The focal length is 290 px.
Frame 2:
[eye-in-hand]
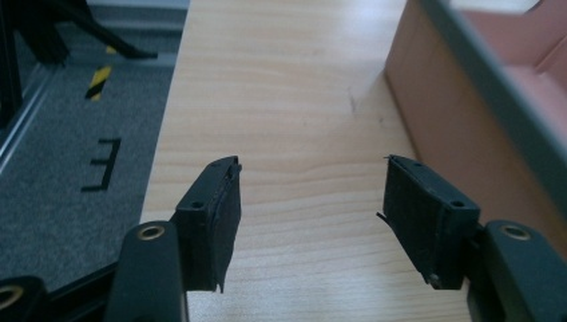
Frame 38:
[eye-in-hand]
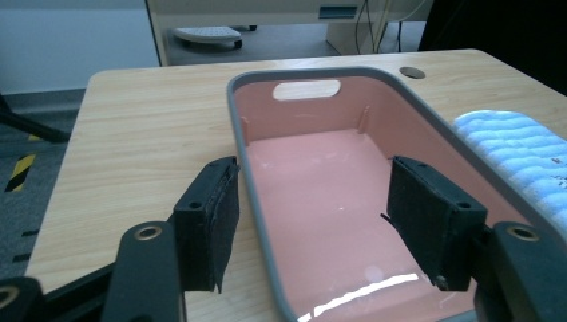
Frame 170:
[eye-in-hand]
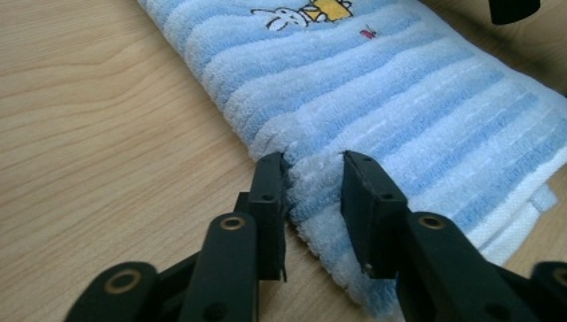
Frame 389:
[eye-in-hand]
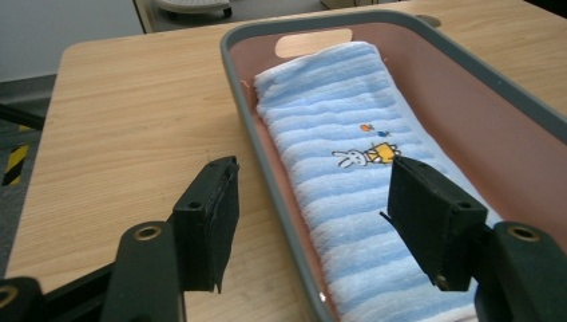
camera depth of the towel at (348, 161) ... 24.1 centimeters.
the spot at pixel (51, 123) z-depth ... 29.8 centimeters.
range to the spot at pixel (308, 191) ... 21.8 centimeters.
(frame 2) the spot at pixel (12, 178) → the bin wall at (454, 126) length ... 107.4 centimeters.
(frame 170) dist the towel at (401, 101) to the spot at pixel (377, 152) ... 4.1 centimeters.
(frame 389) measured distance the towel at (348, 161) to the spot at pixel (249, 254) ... 10.7 centimeters.
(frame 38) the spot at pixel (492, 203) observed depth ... 22.7 centimeters.
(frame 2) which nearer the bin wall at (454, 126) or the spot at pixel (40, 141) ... The bin wall at (454, 126).
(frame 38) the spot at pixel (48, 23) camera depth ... 108.5 centimeters.
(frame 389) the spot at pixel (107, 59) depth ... 38.1 centimeters.
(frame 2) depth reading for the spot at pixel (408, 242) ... 8.8 centimeters.
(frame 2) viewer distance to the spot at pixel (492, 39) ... 27.9 centimeters.
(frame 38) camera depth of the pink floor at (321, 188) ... 31.5 centimeters.
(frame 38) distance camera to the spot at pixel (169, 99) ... 41.9 centimeters.
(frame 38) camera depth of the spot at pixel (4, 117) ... 95.0 centimeters.
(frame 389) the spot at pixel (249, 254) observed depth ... 21.2 centimeters.
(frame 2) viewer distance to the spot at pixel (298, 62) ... 28.4 centimeters.
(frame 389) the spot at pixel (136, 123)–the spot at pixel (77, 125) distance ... 6.2 centimeters.
